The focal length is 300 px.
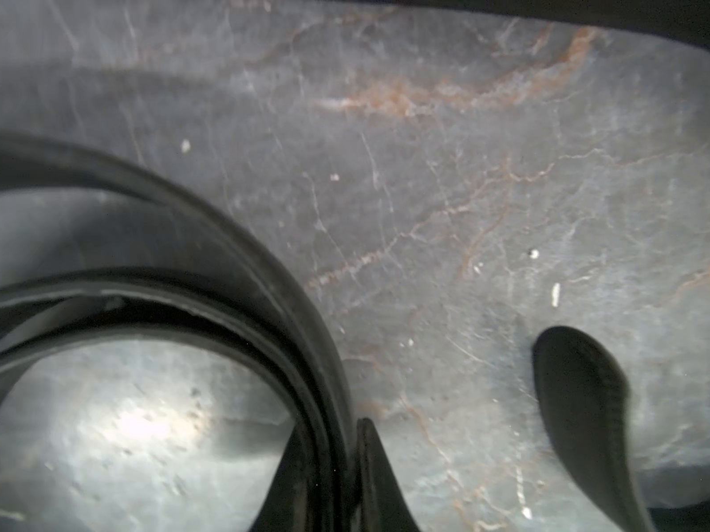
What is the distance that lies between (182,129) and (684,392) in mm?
201

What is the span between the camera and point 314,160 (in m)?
0.09

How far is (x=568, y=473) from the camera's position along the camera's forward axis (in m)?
0.11

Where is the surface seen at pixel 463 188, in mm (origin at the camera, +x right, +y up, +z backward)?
(33, 22, -94)

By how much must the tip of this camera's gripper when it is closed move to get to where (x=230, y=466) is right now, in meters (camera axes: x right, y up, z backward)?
(-0.035, -0.012, -0.001)

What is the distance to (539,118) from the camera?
0.10 meters

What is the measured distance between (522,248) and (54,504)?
0.17 m

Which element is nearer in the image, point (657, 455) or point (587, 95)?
point (587, 95)

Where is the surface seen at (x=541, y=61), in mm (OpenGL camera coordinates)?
(60, 62, -101)

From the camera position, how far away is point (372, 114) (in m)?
0.08

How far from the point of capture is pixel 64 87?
0.285ft

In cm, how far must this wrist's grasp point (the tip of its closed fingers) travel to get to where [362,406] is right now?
2.0

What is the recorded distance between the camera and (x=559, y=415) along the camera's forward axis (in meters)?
0.10

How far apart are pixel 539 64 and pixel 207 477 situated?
16.6cm

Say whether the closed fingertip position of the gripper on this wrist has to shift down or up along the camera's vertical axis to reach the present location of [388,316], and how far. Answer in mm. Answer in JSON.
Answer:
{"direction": "up", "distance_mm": 35}

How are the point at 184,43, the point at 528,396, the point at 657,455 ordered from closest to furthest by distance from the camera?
the point at 184,43
the point at 528,396
the point at 657,455

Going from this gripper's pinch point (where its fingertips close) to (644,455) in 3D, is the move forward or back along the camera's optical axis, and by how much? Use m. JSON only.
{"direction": "forward", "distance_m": 0.032}

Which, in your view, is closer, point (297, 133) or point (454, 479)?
point (297, 133)

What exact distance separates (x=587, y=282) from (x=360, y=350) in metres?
0.09

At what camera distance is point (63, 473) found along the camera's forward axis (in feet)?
0.28

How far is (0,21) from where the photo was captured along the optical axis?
8.1cm

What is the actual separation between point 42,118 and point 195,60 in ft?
0.18

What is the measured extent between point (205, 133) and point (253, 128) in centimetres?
1.6

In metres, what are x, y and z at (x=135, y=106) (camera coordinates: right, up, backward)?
(-0.069, 0.047, -0.089)

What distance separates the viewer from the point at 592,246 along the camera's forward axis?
0.370ft

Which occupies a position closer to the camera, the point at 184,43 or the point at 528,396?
the point at 184,43

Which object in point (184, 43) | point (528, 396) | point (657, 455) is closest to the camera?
point (184, 43)
